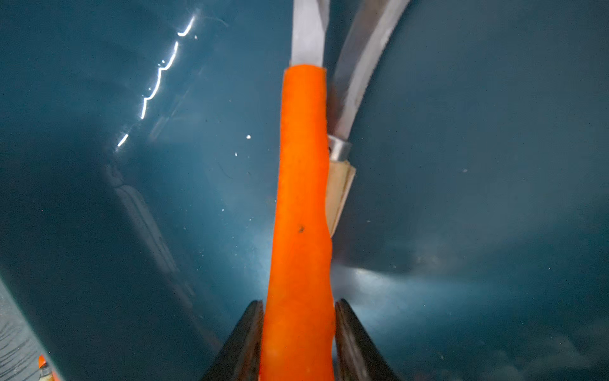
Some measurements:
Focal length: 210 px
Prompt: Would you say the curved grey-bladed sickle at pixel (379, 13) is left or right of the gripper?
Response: Right.

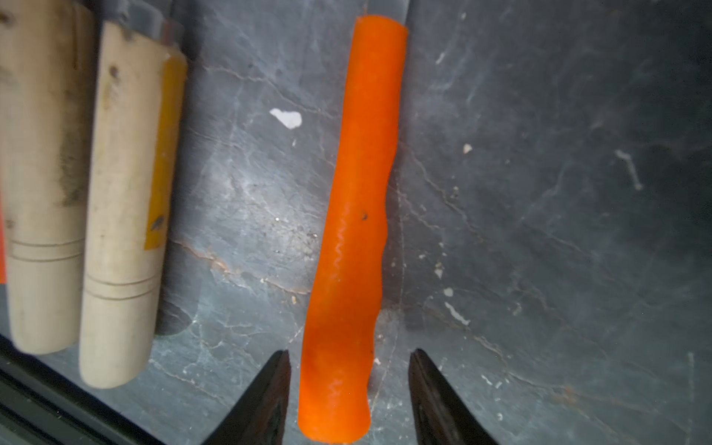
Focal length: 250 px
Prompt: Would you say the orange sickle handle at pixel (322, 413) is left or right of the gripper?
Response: Left.

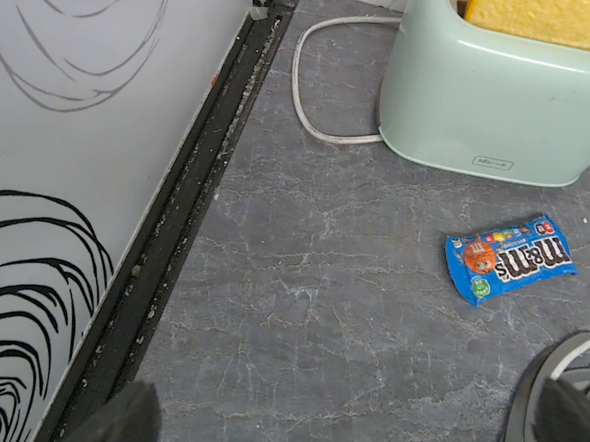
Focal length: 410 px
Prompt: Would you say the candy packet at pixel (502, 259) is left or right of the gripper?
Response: Right.

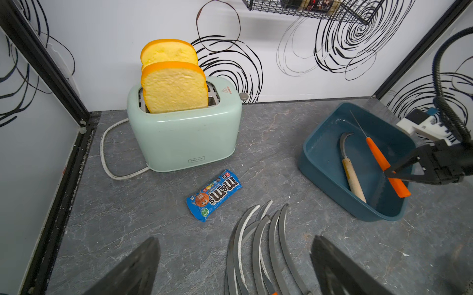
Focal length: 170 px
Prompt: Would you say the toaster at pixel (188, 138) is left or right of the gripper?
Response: Left.

